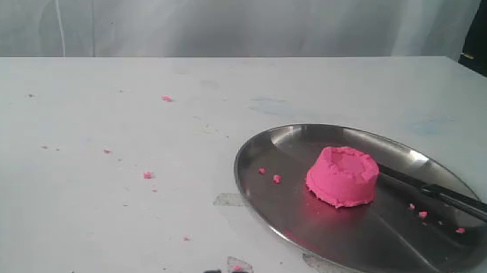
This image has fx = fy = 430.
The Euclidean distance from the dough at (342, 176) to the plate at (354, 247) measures 0.069 m.
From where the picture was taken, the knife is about 0.435 m away.
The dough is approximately 0.069 m in width.
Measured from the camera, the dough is 0.420 m away.
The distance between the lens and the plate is 0.396 m.
